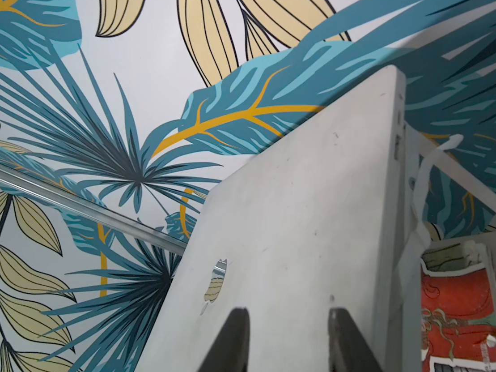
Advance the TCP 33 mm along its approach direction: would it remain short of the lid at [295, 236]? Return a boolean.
True
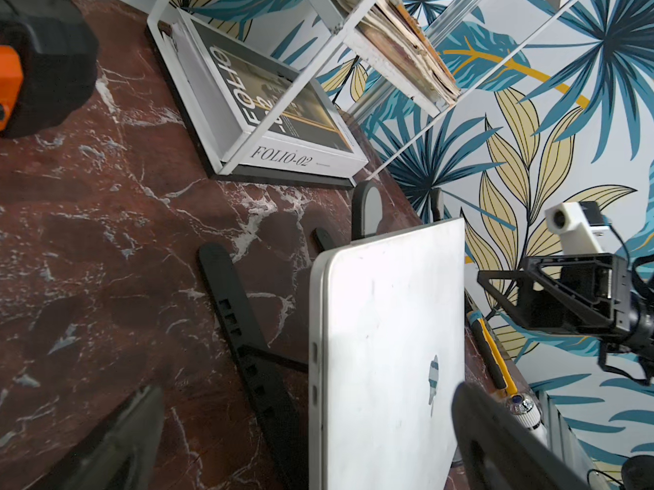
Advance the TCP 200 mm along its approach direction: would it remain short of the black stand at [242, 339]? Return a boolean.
False
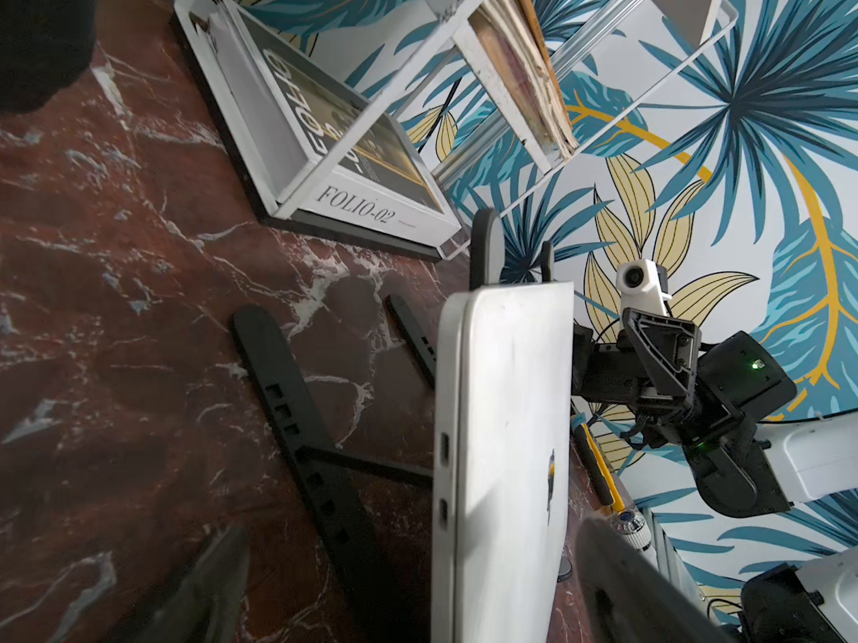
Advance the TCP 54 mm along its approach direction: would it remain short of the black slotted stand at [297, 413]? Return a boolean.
True
